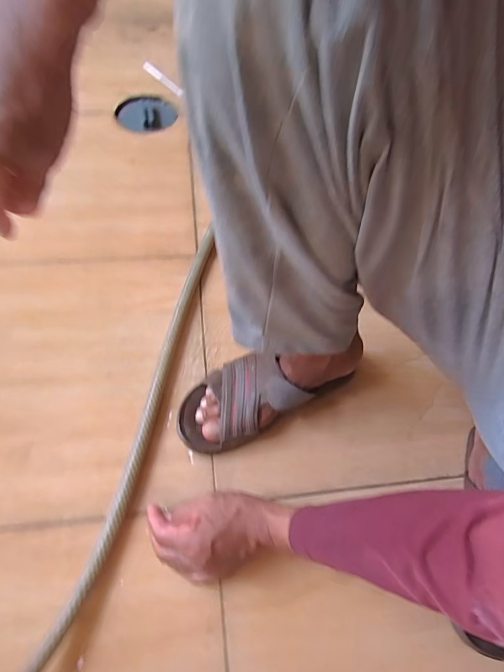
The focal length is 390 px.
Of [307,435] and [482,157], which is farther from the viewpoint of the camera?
[307,435]

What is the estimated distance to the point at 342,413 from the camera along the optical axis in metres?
0.54

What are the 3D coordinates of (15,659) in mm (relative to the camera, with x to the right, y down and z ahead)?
(-237, 325, 373)

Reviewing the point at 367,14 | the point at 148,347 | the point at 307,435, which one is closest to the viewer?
the point at 367,14

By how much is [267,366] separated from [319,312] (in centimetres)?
14.5

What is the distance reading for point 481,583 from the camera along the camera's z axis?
0.812 ft

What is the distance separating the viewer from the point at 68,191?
28.09 inches

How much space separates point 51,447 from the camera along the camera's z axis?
0.49m

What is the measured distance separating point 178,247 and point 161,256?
0.04 m

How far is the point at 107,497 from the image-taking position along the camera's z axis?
1.523 ft

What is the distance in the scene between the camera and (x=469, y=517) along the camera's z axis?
265mm

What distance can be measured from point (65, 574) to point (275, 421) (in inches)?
11.64

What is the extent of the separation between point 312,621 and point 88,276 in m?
0.56

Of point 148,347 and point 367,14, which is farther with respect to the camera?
point 148,347

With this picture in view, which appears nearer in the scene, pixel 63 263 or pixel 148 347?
pixel 148 347

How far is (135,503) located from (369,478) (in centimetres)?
29.4

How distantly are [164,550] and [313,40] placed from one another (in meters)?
0.43

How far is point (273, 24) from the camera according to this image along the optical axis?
15.6 cm

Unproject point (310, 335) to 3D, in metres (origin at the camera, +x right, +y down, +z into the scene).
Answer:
(0.060, 0.002, 0.409)

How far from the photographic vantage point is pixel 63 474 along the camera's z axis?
47.7 cm

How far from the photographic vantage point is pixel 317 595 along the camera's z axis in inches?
16.83

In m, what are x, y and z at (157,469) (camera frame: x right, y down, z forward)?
(-0.120, 0.172, 0.487)

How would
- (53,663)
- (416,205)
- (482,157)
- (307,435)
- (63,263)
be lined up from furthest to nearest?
(63,263), (307,435), (53,663), (416,205), (482,157)
